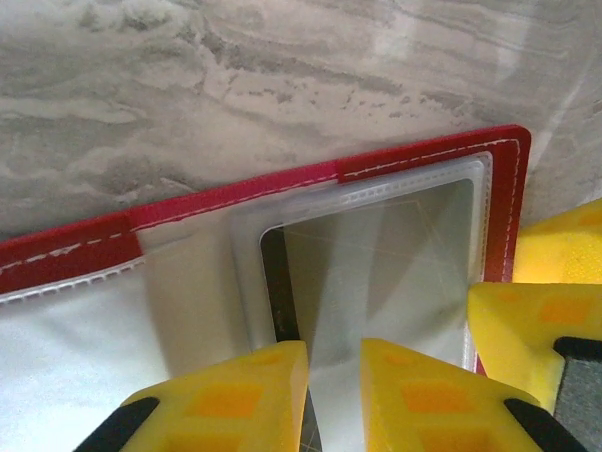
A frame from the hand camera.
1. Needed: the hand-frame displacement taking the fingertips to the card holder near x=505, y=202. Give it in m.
Right by 0.050 m, up by 0.026 m, forward by 0.034 m
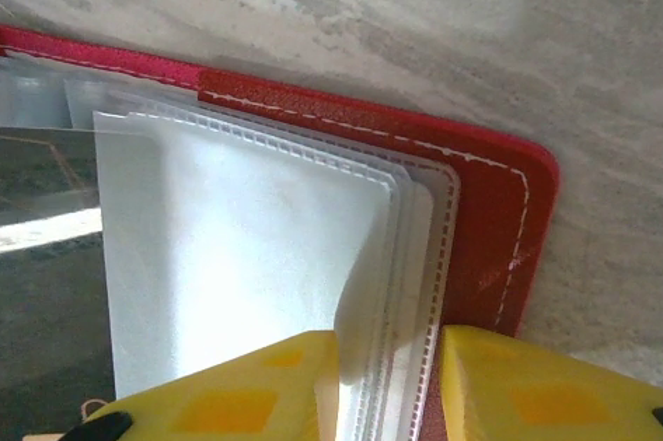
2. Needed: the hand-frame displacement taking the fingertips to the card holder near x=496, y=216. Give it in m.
Right by 0.015 m, up by 0.029 m, back by 0.002 m
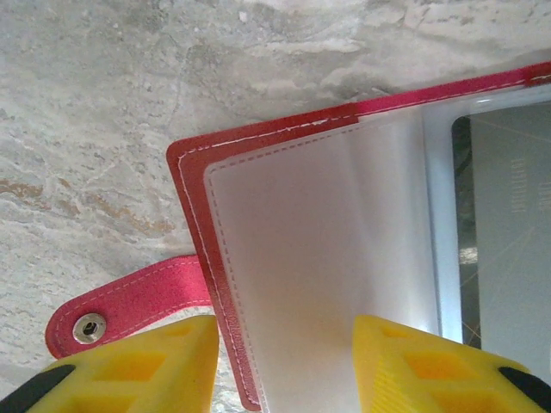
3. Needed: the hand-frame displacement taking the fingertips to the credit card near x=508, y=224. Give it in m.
Right by 0.060 m, up by 0.029 m, forward by 0.011 m
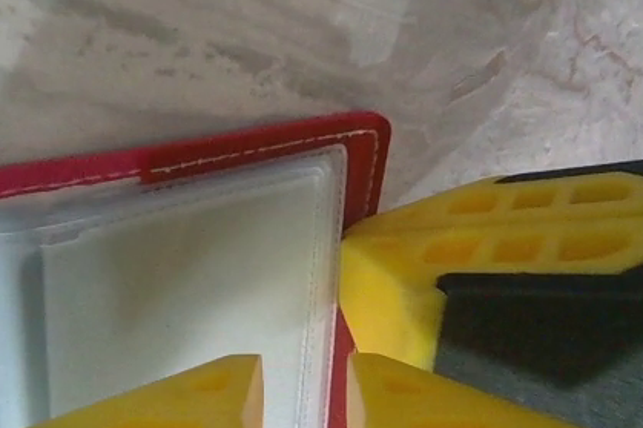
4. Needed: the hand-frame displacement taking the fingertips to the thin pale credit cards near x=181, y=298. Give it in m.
Left by 0.020 m, up by 0.008 m, forward by 0.012 m
